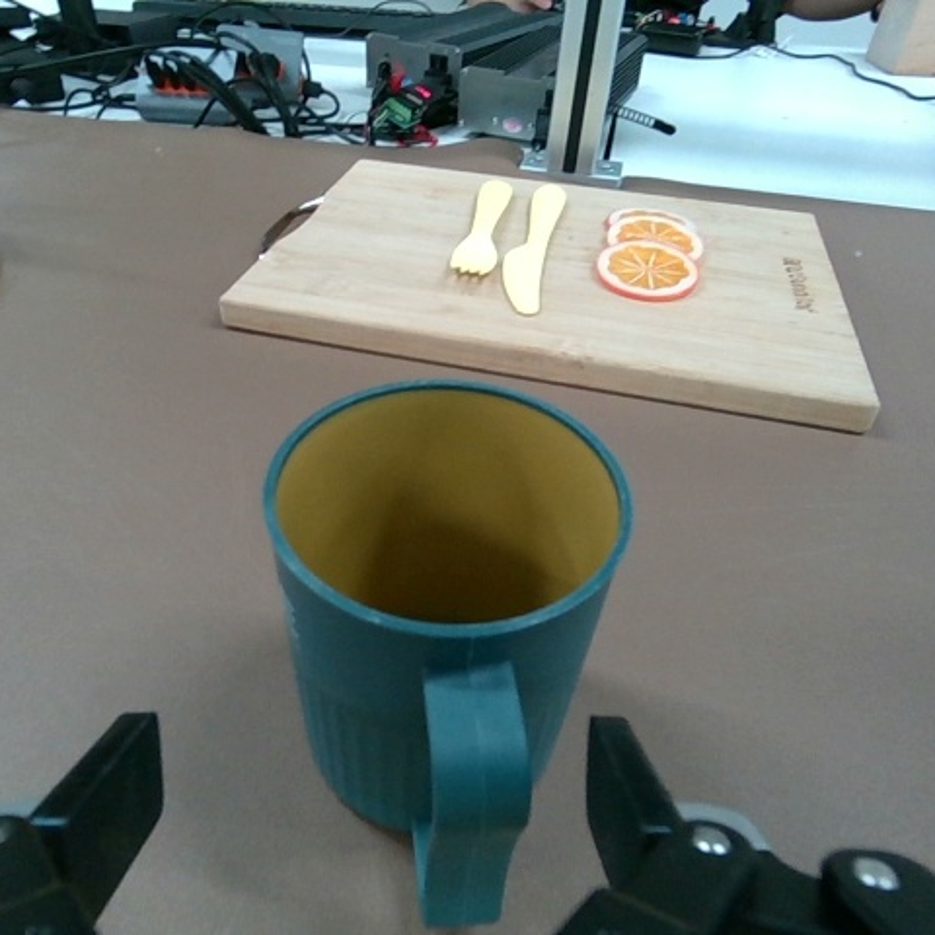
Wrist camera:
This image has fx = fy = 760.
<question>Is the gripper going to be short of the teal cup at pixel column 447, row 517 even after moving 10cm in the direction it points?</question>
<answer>no</answer>
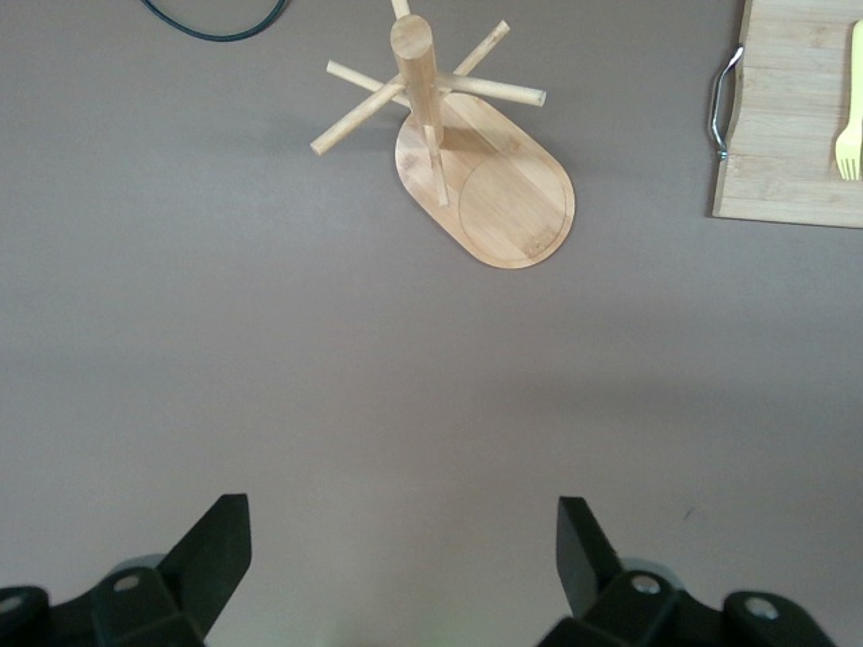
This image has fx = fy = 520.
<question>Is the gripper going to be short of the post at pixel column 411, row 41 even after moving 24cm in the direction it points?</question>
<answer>no</answer>
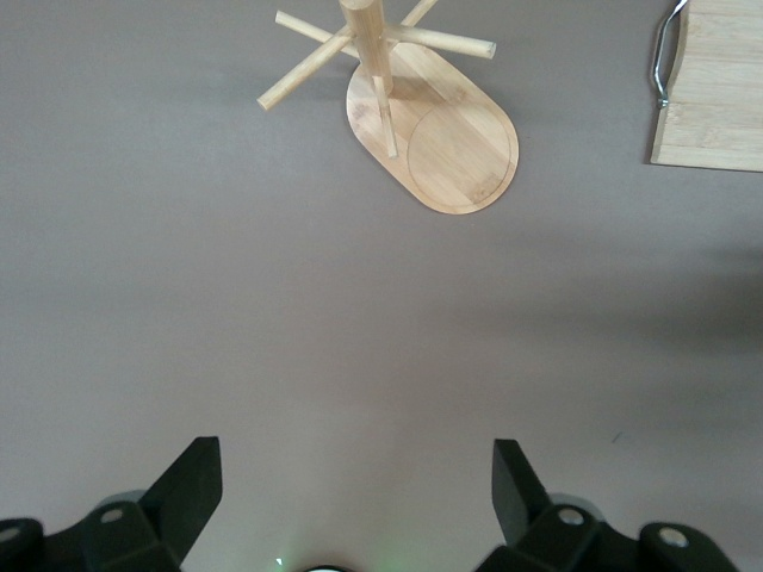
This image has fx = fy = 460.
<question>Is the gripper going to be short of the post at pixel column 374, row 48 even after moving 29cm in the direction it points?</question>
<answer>no</answer>
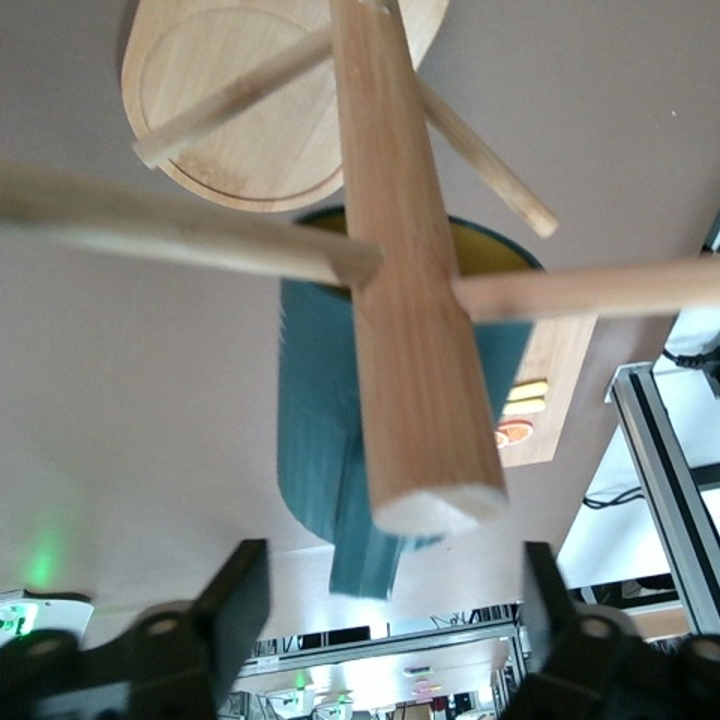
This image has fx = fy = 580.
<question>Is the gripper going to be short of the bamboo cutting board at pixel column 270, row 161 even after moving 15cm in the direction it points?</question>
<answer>yes</answer>
